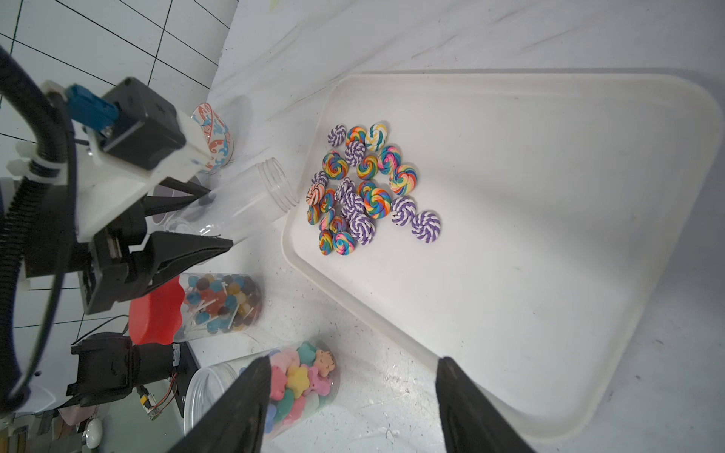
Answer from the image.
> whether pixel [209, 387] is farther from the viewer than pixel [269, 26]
no
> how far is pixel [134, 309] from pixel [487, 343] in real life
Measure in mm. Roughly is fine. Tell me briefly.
Roughly 343 mm in a straight line.
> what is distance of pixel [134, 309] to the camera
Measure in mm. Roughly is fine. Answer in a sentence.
It's about 271 mm away.
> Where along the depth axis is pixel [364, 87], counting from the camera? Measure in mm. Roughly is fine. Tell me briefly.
Estimated at 293 mm.
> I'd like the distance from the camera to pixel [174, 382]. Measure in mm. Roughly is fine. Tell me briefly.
About 446 mm.
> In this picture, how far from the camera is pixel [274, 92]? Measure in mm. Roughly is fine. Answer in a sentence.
It's about 410 mm away.
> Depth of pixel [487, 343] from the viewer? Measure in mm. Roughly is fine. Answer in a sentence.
I'd say 187 mm.
